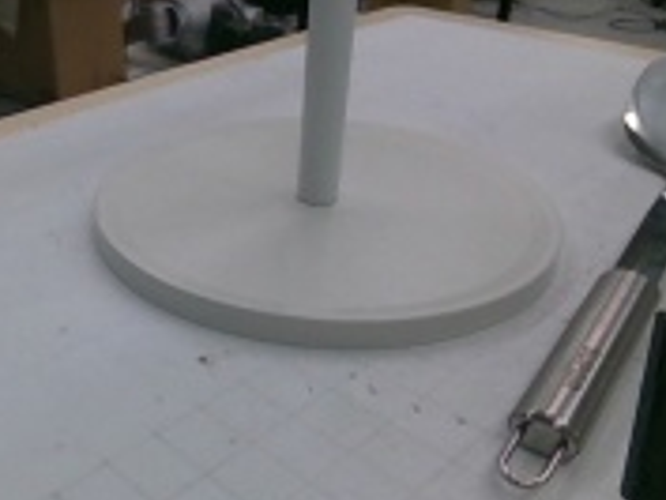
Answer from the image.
Operator: I'm trying to figure out if the spot at pixel x=393, y=189 or the spot at pixel x=107, y=73 is closer to the camera. Which?
Robot: The spot at pixel x=393, y=189.
Operator: I want to know how far the spot at pixel x=16, y=280 is from the camera.
Robot: 0.33 m.
Operator: More than 0.3 m between the camera and the spot at pixel x=1, y=498? (yes/no)
Robot: No.
Operator: is the spot at pixel x=562, y=197 closer than 0.26 m to the camera
(yes/no)
Robot: No.
